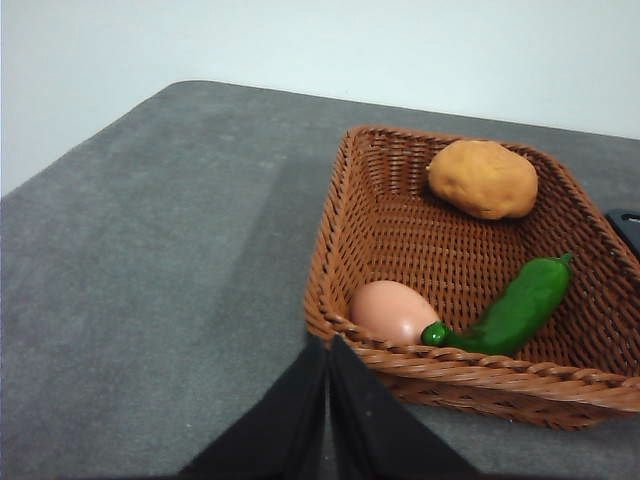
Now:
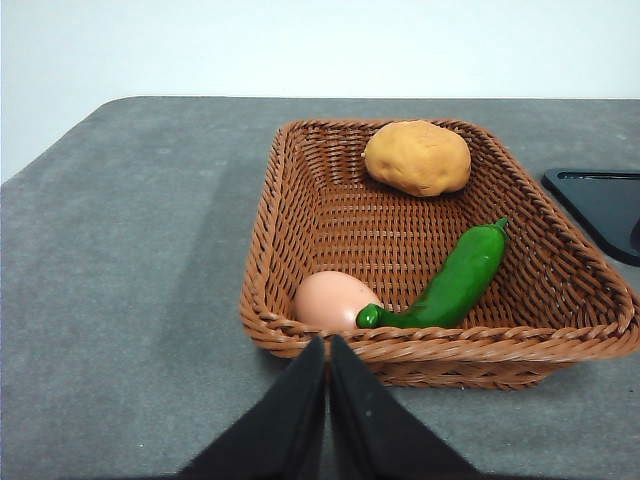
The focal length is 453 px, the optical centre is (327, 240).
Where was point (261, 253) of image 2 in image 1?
[327, 253]
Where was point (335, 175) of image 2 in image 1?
[394, 184]
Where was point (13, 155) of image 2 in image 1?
[78, 121]
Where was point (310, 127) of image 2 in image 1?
[377, 133]
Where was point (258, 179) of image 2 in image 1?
[316, 178]
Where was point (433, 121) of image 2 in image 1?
[503, 144]
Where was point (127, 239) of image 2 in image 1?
[187, 219]
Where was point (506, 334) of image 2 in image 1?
[575, 375]
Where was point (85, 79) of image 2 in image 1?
[157, 57]
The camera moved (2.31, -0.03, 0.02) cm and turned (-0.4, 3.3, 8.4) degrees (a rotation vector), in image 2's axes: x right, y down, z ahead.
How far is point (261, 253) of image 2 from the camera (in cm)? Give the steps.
Same point in image 1: (327, 253)
Lens distortion: small
Corrected for the turn = (327, 253) rotated by (0.4, -3.3, -8.4) degrees = (303, 252)
Shift in x = 303 − 261 = 42 px
Pixels from centre = 303 − 327 = -24 px
Depth = (focal length × move right − pixels from centre × move ahead) ÷ shift = (453 × 2.31 − (-24) × 0.02) ÷ 42 = (1046.43 − (-0.48)) ÷ 42 = 1046.91 ÷ 42 = 24.9 cm
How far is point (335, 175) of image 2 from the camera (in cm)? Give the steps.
Same point in image 1: (394, 184)
Lens distortion: small
Corrected for the turn = (394, 184) rotated by (0.4, -3.3, -8.4) degrees = (359, 174)
Shift in x = 359 − 335 = 24 px
Pixels from centre = 359 − 327 = 32 px
Depth = (focal length × move right − pixels from centre × move ahead) ÷ shift = (453 × 2.31 − 32 × 0.02) ÷ 24 = (1046.43 − 0.64) ÷ 24 = 1045.79 ÷ 24 = 43.6 cm
